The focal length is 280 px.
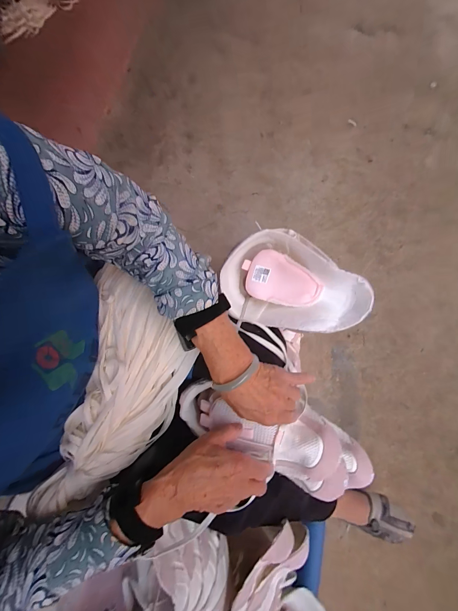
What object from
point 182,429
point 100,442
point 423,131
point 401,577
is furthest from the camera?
point 423,131

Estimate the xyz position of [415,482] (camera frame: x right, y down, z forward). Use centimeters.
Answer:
(48.7, 46.2, 72.3)

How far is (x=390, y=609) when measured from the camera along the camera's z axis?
26.16 inches

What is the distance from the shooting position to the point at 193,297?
0.303 m

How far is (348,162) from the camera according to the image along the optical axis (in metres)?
0.937

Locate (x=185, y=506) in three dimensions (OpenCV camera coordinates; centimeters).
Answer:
(-4.8, 22.0, 30.3)

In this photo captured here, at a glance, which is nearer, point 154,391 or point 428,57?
point 154,391

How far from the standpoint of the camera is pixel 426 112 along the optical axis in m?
0.966

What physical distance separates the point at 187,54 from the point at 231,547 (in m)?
1.520

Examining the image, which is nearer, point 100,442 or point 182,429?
point 100,442

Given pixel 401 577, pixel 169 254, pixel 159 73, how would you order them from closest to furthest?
pixel 169 254 < pixel 401 577 < pixel 159 73

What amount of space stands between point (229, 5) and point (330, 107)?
58.7 centimetres

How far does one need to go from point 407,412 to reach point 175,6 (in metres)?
1.773

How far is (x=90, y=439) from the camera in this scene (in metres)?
0.349

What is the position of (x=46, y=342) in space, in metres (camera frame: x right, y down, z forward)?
(-0.199, 0.041, 0.300)

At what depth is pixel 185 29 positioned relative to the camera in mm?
1081

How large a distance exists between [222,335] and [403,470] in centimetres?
74.2

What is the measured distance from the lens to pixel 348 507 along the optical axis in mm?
644

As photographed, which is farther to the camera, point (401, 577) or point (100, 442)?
point (401, 577)

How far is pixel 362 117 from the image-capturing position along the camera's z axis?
0.967 m

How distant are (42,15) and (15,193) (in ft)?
5.160

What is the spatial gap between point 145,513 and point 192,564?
221 millimetres

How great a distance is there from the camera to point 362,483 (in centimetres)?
40.6
